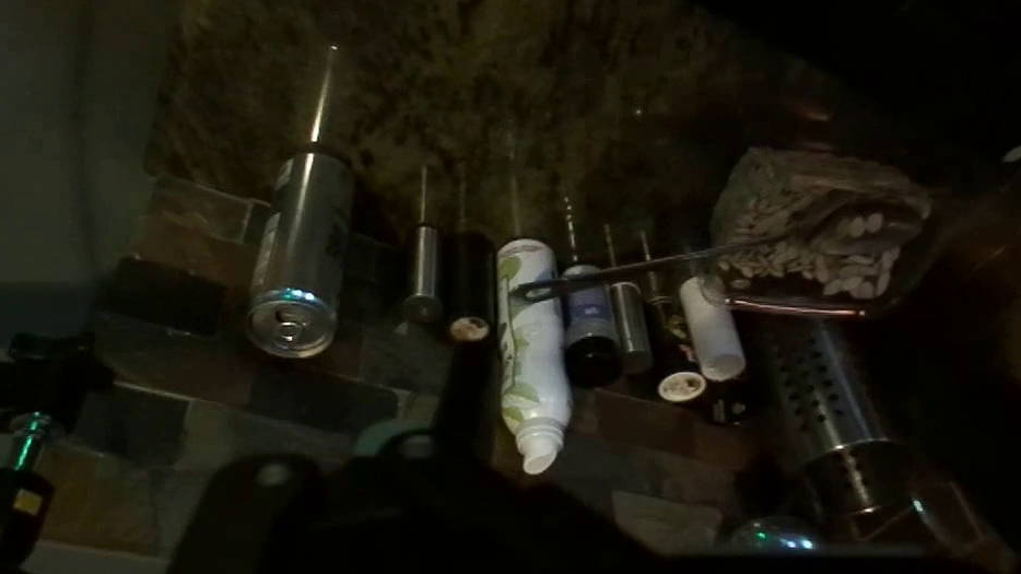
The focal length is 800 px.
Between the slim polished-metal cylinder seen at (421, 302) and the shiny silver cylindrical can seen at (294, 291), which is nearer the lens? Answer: the shiny silver cylindrical can
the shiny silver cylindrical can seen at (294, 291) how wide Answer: approximately 54 millimeters
